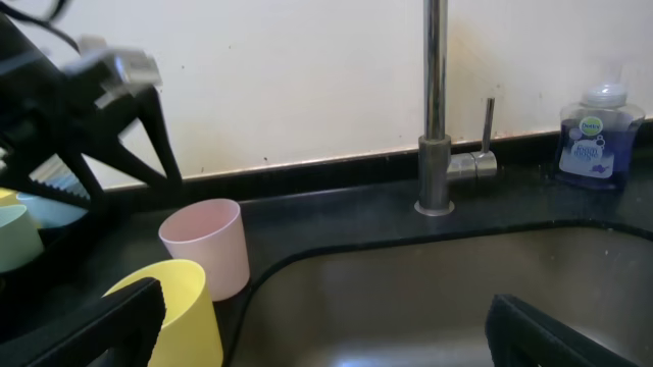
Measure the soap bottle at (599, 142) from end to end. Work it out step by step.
True span: about 12.7 cm
Edges: (594, 187), (606, 84)
Apparent span = sqrt((606 - 594)^2 + (187 - 84)^2) = 104 px
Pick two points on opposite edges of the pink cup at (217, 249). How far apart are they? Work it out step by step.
True span: about 6.7 cm
Edges: (174, 256), (245, 245)
Apparent span = sqrt((245 - 174)^2 + (256 - 245)^2) = 72 px
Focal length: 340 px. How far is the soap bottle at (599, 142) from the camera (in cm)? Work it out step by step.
Depth = focal length * true span / apparent span = 340 * 12.7 / 104 = 41.5 cm
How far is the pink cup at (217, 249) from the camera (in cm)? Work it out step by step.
Depth = focal length * true span / apparent span = 340 * 6.7 / 72 = 31.6 cm
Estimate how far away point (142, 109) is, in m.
0.234
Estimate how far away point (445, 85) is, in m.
0.368
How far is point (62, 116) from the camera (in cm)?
20.6
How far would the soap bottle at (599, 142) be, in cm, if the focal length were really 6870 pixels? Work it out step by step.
Depth = focal length * true span / apparent span = 6870 * 12.7 / 104 = 838.9 cm
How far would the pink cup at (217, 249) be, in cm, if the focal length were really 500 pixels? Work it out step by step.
Depth = focal length * true span / apparent span = 500 * 6.7 / 72 = 46.5 cm
